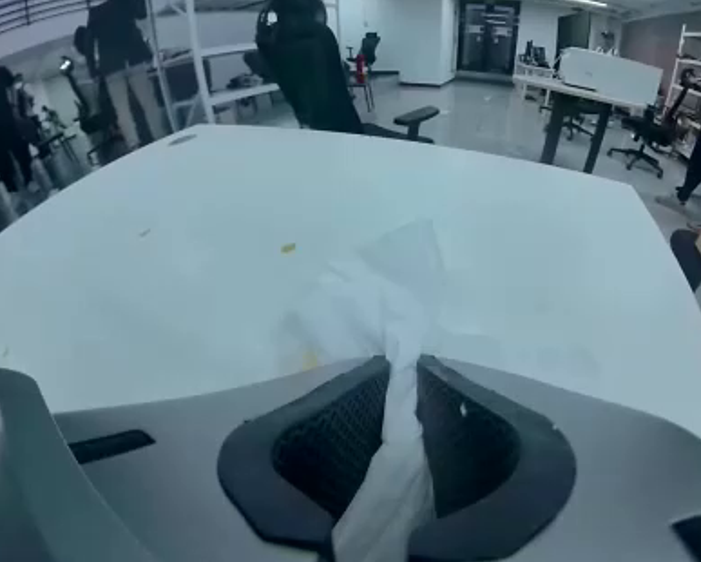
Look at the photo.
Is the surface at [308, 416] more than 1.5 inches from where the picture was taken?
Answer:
Yes
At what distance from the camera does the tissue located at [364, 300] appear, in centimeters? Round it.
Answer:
13 centimeters
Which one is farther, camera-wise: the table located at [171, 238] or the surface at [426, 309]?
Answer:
The table located at [171, 238]
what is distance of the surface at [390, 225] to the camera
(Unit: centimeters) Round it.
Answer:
19 centimeters
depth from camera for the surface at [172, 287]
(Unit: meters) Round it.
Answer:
0.17 meters
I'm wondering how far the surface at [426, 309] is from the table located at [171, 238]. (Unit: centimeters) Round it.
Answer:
21 centimeters
